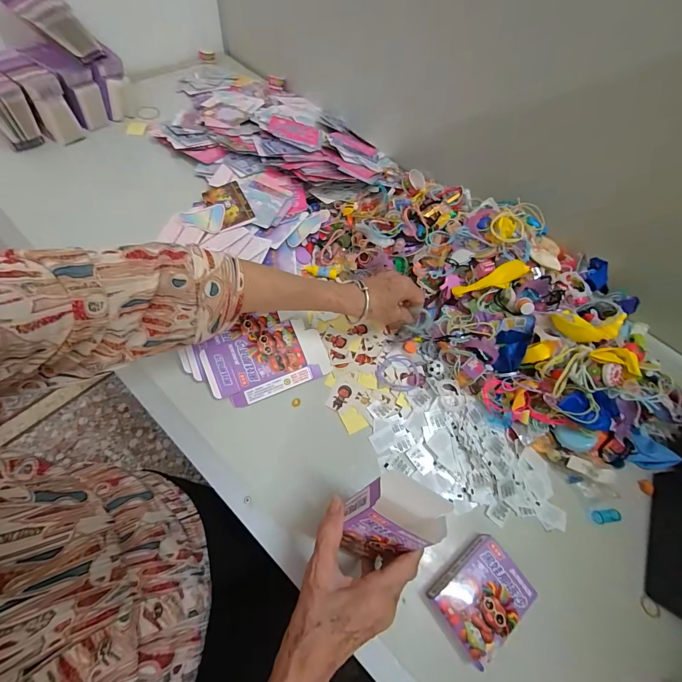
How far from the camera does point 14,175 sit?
634mm

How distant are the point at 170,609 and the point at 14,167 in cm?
81.0

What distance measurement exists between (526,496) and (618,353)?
203mm

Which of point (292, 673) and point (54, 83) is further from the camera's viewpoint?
point (54, 83)

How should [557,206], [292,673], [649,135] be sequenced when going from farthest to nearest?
[557,206] → [649,135] → [292,673]

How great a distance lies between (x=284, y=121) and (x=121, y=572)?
69.2 cm

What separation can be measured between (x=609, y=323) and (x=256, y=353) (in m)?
0.461

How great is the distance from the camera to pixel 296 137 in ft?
1.915

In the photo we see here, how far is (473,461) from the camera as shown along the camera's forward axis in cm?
39.1

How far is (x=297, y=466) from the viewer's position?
384 millimetres

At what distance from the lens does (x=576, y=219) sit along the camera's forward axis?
648 mm

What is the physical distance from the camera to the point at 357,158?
56.8cm

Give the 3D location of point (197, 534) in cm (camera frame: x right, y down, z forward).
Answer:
(-17.7, 23.8, 40.1)

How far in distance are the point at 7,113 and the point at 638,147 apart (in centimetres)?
102.3

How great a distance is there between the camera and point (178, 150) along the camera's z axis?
585mm

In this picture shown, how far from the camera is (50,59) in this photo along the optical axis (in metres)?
0.555

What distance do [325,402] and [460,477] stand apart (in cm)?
18.4

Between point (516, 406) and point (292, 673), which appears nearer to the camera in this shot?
point (292, 673)

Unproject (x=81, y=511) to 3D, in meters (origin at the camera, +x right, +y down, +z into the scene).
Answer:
(-0.209, 0.137, 0.263)

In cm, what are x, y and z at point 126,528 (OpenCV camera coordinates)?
(-21.7, 19.0, 33.1)

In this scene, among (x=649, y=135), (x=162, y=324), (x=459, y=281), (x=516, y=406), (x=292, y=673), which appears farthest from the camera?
(x=649, y=135)

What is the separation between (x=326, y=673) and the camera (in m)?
0.244

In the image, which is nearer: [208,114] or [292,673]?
[292,673]
